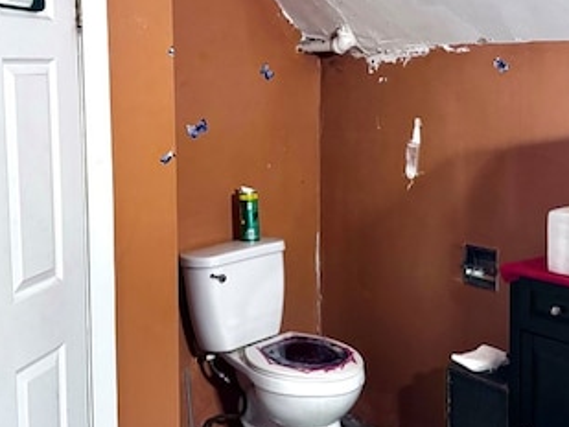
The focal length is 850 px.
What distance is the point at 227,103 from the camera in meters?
3.18

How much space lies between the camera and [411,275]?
3.20 meters

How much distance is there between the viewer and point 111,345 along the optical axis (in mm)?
2445

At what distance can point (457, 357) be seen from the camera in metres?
2.63

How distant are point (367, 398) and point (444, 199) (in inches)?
36.9

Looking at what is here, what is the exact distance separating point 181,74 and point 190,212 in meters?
0.50

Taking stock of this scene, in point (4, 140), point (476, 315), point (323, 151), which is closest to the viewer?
point (4, 140)

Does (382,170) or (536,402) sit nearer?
(536,402)

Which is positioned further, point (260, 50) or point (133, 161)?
point (260, 50)

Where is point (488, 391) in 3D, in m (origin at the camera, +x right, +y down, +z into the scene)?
(0.60, 0.52, 2.52)

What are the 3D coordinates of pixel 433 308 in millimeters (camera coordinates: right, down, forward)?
(547, 345, 3134)

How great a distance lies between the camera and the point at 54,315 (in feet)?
7.37

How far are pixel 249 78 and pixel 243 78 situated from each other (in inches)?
1.1

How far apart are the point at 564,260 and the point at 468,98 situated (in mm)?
765

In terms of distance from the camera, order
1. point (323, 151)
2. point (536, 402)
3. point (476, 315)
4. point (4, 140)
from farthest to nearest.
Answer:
1. point (323, 151)
2. point (476, 315)
3. point (536, 402)
4. point (4, 140)

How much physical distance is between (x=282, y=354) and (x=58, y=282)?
99cm

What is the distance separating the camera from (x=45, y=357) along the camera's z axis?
2.23 meters

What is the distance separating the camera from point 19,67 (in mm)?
2037

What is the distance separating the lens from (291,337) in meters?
3.13

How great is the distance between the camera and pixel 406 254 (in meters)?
3.21

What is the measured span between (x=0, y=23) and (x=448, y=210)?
1.66m

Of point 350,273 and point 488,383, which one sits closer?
point 488,383

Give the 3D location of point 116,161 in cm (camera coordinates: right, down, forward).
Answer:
(-46, -15, 238)
